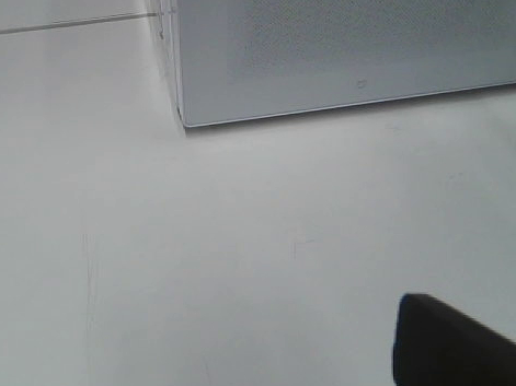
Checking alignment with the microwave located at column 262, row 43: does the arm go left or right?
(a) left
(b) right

b

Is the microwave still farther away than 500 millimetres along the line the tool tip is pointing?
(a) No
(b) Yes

a

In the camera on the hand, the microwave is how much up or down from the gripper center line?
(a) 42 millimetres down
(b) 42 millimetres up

b

